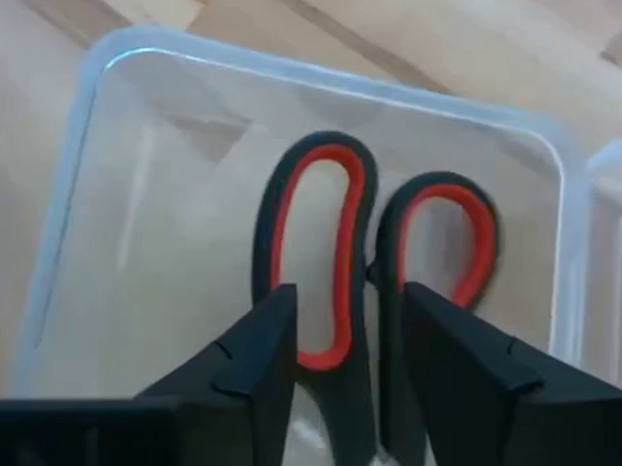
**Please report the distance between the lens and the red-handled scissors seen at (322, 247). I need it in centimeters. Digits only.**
15.8

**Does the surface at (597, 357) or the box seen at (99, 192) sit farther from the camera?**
box seen at (99, 192)

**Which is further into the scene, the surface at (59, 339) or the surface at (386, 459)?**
surface at (59, 339)

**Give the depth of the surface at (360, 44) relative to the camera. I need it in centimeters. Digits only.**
17.3

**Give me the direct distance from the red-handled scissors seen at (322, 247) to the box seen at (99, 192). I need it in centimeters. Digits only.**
10.0

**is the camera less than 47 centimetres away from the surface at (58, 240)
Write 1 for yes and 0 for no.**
1

